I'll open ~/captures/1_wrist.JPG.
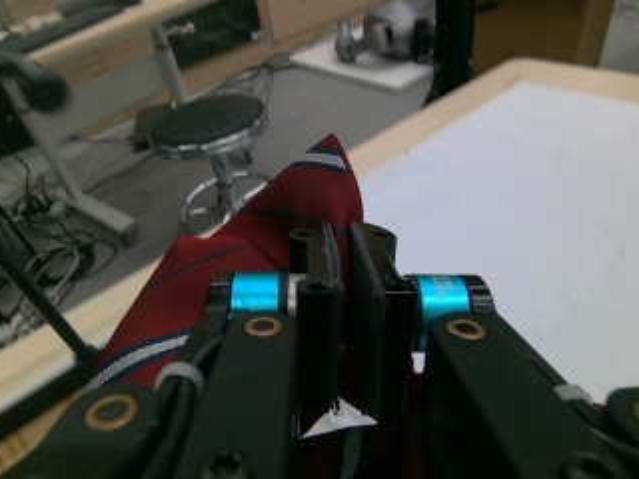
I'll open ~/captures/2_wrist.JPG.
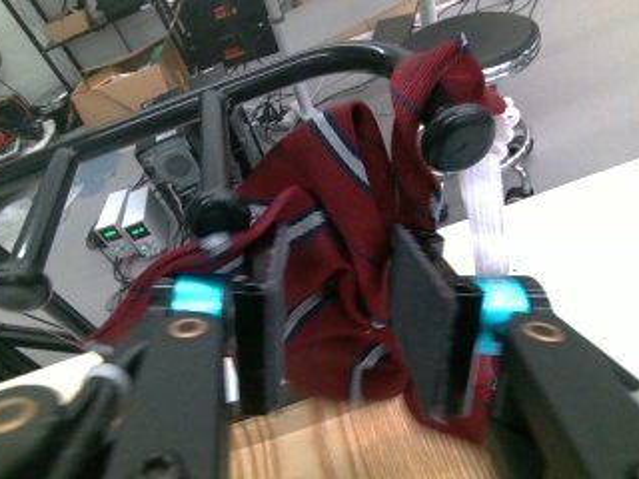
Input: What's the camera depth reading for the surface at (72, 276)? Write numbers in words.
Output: sixty-two inches
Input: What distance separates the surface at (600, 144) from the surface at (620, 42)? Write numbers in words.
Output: twenty-four inches
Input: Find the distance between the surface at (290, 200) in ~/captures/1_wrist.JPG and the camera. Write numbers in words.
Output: five inches
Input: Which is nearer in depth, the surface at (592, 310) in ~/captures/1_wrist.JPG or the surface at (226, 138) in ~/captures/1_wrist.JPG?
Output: the surface at (592, 310) in ~/captures/1_wrist.JPG
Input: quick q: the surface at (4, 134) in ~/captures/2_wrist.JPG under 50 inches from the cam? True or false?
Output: false
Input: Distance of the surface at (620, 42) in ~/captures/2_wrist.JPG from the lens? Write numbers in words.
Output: sixty-three inches
